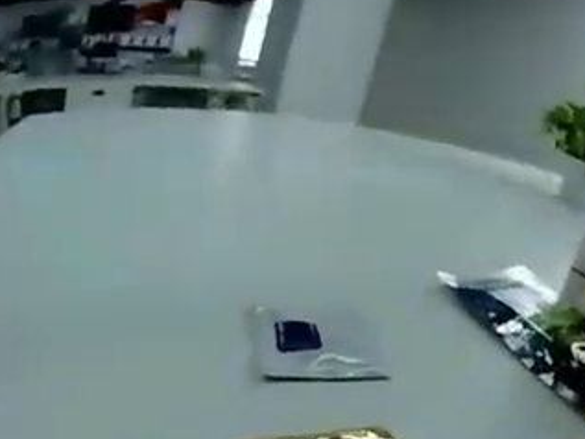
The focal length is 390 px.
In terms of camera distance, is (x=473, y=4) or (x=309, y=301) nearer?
(x=309, y=301)

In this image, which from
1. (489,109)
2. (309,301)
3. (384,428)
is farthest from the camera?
(489,109)

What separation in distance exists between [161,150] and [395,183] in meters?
0.33

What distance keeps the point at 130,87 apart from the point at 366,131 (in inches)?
65.52

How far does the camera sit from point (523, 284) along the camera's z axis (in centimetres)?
29.2

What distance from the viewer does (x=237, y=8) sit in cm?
447.0

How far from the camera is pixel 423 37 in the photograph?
2887 mm

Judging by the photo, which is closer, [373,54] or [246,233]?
[246,233]

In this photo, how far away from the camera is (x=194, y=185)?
386 millimetres

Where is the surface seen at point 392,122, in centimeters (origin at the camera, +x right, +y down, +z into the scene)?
(80.5, -83.4, 315.2)

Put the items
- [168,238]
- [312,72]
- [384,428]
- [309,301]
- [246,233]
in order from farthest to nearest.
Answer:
[312,72], [246,233], [168,238], [309,301], [384,428]

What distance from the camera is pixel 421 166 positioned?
72.2cm

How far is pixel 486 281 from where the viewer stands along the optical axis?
28.5 cm

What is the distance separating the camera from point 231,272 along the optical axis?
9.45 inches

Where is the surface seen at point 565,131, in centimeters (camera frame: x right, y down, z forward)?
(73.6, -28.2, 87.8)

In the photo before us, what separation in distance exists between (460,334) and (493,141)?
8.467 feet

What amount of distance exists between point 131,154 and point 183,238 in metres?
0.26

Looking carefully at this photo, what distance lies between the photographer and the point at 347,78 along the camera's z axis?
280.2cm

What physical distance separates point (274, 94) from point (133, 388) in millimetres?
2791

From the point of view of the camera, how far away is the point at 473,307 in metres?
0.24

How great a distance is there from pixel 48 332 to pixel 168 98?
253.7cm

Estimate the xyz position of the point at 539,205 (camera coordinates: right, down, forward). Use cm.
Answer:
(48.8, -4.5, 67.0)

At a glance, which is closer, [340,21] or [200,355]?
[200,355]
